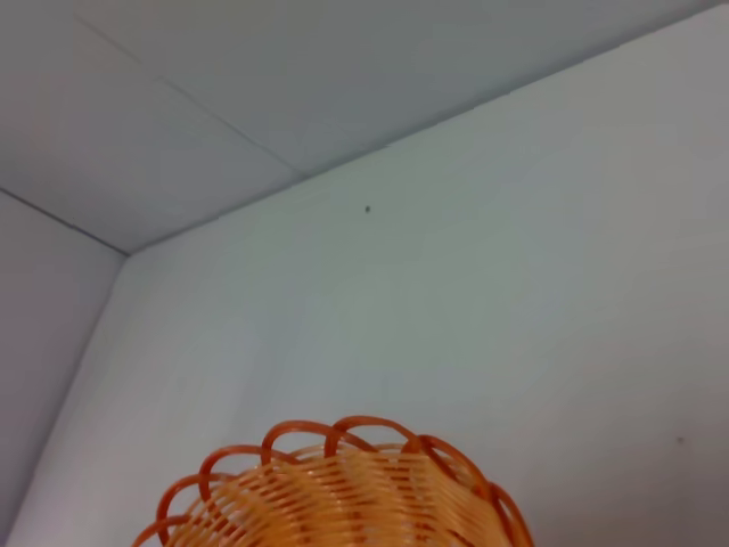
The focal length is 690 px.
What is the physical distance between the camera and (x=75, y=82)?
571 millimetres

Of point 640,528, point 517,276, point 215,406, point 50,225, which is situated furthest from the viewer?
point 50,225

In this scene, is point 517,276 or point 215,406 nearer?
point 517,276

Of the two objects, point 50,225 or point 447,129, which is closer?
point 447,129

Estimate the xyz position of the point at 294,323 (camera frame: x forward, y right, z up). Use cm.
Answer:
(55.3, -6.2, -3.9)

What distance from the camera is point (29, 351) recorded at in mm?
850

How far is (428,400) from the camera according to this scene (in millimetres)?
400

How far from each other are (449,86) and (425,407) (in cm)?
21.6

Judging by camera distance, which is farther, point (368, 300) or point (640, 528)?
point (368, 300)

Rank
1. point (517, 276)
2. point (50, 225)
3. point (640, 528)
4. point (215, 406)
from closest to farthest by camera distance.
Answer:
1. point (640, 528)
2. point (517, 276)
3. point (215, 406)
4. point (50, 225)

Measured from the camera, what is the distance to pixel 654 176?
1.175 ft

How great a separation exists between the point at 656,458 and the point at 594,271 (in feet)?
0.344

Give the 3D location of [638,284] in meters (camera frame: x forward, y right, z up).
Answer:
(0.333, 0.128, -0.004)

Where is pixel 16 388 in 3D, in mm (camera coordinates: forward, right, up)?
(831, -424, -135)

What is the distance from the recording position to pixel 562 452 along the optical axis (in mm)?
318

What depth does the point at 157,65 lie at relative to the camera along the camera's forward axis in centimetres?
52.3

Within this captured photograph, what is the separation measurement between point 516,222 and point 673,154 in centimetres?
9.5

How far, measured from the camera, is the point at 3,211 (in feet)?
2.786

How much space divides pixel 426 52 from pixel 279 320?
248 mm

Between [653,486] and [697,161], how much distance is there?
6.35 inches

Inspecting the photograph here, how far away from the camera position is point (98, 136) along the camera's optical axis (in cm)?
65.0

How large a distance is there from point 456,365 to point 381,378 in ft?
0.207

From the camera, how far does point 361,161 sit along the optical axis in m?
0.581
